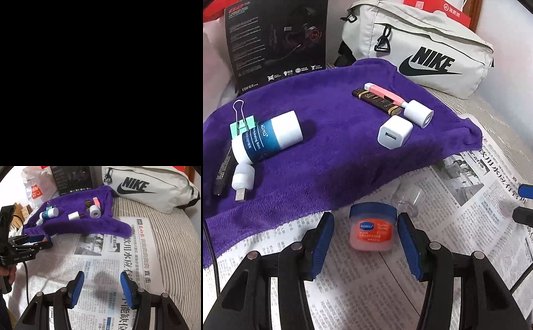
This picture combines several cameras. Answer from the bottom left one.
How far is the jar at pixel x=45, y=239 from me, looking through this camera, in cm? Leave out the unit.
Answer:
19.2
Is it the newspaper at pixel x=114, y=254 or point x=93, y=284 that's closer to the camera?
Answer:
point x=93, y=284
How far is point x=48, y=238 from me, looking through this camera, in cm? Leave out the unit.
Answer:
19.3
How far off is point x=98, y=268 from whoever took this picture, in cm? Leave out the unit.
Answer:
15.4
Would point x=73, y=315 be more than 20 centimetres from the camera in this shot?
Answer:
Nope.
